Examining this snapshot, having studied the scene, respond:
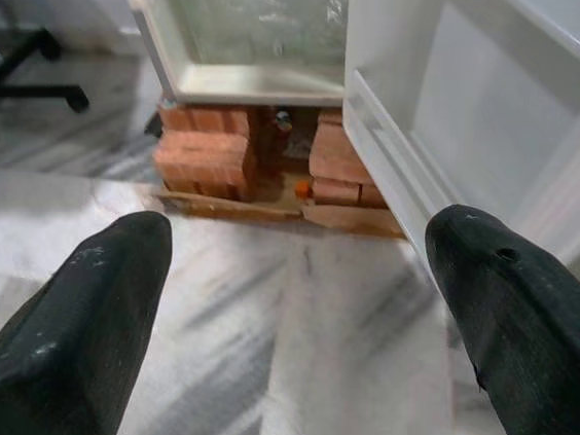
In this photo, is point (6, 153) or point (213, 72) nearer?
point (213, 72)

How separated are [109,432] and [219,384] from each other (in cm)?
74.0

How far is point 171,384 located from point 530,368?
2.597 feet

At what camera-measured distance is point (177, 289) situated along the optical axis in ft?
2.82

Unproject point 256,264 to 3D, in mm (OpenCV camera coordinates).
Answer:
(-70, 99, 877)

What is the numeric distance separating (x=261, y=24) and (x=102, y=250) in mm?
809

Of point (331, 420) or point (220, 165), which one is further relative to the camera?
point (220, 165)

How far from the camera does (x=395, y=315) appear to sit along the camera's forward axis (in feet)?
2.63

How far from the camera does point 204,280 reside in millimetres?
867

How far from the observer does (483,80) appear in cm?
43.7

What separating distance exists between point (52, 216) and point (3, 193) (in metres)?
0.18

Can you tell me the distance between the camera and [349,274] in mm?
853

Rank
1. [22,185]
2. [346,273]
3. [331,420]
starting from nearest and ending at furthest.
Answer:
[331,420] → [346,273] → [22,185]

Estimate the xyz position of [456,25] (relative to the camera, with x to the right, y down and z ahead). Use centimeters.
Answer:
(17.8, -20.7, 45.2)

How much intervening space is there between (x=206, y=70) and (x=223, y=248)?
14.78 inches

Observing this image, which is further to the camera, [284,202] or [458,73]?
[284,202]

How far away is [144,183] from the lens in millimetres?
1026

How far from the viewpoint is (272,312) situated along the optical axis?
822 millimetres

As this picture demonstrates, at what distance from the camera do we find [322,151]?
0.80 meters

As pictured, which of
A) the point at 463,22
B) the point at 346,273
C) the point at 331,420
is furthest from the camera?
the point at 346,273

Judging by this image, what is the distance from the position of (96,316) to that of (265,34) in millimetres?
834

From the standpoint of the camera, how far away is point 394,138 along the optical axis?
0.53m

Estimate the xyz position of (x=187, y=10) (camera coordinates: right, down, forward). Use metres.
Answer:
(-0.195, -0.394, 0.787)
